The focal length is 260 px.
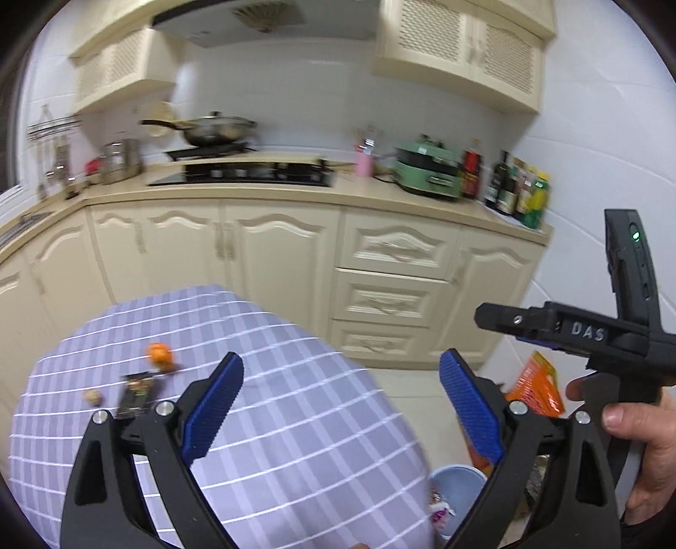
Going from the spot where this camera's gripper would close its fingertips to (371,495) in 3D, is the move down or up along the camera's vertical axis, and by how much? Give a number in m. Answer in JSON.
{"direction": "down", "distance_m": 0.156}

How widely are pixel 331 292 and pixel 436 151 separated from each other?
635 millimetres

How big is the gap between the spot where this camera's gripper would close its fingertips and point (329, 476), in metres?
0.155

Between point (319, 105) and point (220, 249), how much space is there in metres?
0.822

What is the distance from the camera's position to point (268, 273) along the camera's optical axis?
2.956 feet

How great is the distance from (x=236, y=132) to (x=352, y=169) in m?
0.561

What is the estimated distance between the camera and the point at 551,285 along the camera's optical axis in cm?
74.9

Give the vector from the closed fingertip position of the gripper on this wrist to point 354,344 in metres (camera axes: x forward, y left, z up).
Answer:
(0.943, -0.061, -0.230)

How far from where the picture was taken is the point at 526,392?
27.83 inches

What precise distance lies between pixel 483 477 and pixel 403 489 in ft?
2.101

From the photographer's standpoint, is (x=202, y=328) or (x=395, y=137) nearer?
(x=202, y=328)

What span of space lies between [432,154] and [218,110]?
42.73 inches

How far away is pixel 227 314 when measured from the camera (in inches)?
14.19

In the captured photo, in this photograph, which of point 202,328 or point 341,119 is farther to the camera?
point 341,119

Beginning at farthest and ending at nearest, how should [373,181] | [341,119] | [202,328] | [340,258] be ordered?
[341,119] → [373,181] → [340,258] → [202,328]

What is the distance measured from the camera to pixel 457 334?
1037 millimetres

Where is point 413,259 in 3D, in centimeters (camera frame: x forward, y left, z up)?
(85.3, -24.6, 7.5)

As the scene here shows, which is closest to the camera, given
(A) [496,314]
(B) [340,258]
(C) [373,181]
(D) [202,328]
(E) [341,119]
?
(A) [496,314]

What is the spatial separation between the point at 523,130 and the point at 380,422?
130.1 centimetres

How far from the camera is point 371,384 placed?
285 millimetres

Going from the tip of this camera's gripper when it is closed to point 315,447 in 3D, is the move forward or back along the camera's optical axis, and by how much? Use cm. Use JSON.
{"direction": "forward", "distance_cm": 8.3}

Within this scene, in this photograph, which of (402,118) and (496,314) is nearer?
(496,314)

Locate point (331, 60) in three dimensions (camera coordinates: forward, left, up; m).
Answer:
(0.911, 0.043, 1.057)

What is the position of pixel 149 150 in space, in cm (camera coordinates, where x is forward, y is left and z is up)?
(110.4, 115.4, 79.4)

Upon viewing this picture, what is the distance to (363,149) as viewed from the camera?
103.8 cm

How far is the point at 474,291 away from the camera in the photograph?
36.01 inches

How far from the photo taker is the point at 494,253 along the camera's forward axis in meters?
0.824
